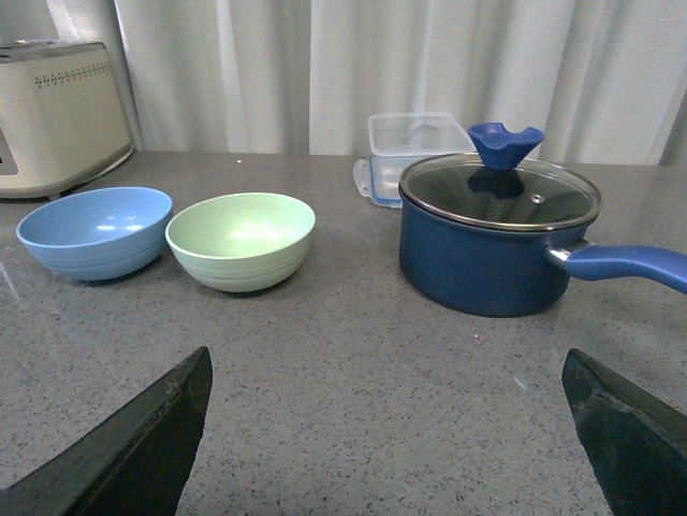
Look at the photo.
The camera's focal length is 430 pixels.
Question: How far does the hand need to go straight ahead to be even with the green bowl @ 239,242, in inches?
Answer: 12.6 inches

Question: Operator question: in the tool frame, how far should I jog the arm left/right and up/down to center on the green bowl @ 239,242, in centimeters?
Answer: 11.7 centimeters to the left, 13.5 centimeters down

